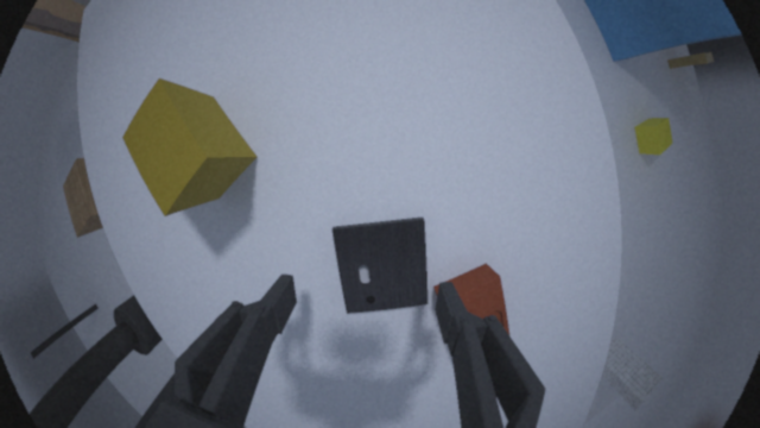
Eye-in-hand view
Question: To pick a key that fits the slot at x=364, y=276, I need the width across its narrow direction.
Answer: 9 mm

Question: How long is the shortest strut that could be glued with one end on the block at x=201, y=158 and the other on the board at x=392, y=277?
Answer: 92 mm

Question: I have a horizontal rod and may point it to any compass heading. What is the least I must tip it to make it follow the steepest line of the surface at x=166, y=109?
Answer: 0 degrees

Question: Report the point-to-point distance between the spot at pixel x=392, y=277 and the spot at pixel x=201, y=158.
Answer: 178 mm

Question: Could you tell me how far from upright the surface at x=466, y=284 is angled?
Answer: 1 degree

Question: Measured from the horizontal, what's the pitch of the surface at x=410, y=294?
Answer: 0 degrees

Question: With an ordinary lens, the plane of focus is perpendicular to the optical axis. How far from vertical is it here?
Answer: 78 degrees

